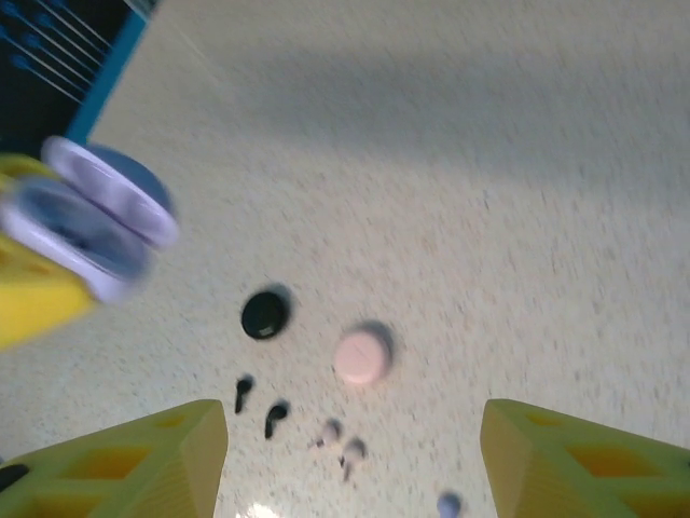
Of pixel (201, 130) and the lilac case at (92, 232), the lower depth value goes to the lilac case at (92, 232).
The estimated depth of pixel (88, 393) from the camera is 19.0 in.
From the viewpoint of this photo, pixel (346, 468) is 13.7 in away.
The vector from the lilac case at (92, 232) to pixel (529, 221) has a length of 12.7 in.
The image puts pixel (160, 489) at a depth of 2.5 in.
Of the two, pixel (529, 221) and pixel (579, 446), the farther is pixel (529, 221).
Between pixel (346, 468) and pixel (201, 130), the distance is 17.4 in.
The estimated depth of pixel (633, 220) from the camera is 12.8 in.
